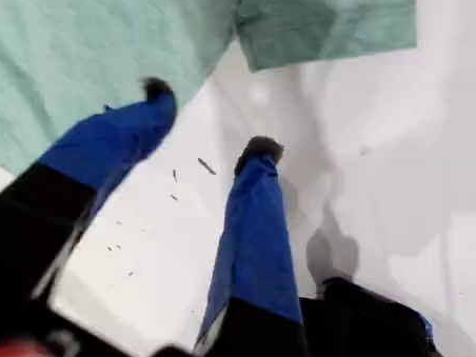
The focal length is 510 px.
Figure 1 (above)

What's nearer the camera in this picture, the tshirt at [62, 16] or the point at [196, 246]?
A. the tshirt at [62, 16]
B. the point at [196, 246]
A

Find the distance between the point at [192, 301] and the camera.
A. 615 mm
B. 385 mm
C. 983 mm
B

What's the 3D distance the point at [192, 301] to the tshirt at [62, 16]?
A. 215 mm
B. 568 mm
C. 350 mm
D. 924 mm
A

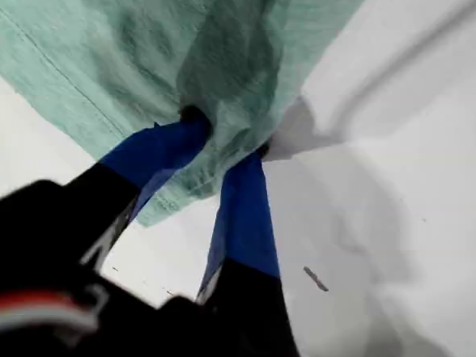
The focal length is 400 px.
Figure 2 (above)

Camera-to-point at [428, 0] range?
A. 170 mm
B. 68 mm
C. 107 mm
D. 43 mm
C

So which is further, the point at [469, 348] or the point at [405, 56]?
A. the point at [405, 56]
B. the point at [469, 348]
B

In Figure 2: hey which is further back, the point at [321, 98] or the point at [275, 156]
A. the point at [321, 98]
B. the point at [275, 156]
B

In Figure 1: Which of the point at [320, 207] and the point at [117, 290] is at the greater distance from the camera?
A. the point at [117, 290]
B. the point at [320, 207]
A

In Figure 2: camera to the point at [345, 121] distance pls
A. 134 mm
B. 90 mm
A

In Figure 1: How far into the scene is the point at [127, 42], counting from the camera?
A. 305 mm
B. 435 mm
A

